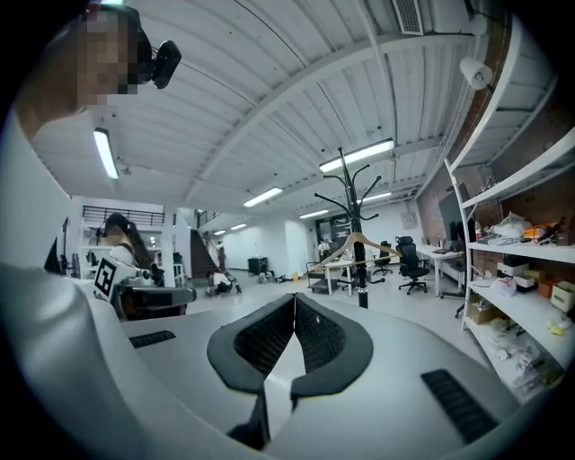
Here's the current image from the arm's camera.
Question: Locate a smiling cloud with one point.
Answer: Not in frame.

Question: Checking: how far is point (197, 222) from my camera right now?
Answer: 5.43 m.

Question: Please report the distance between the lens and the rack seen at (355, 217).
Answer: 0.67 m.

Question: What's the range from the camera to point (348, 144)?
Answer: 2.04 m.

